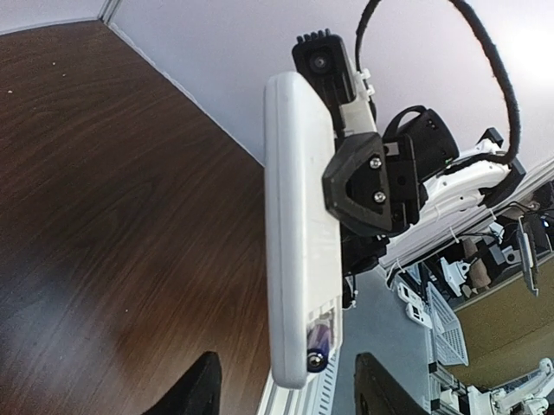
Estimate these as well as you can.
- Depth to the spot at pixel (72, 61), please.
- 376 millimeters
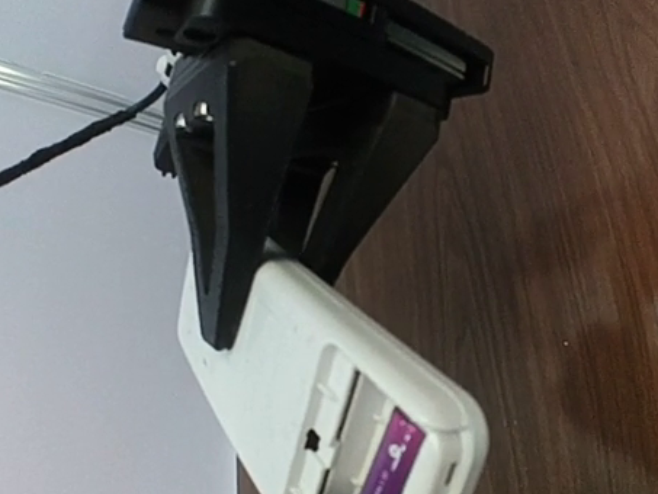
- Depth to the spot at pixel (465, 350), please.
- 326 millimeters
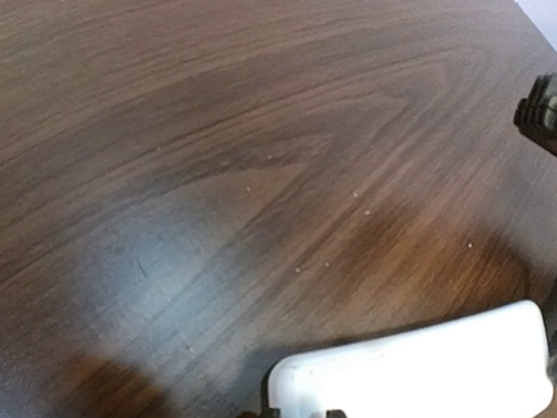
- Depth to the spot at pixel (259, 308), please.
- 116 millimeters
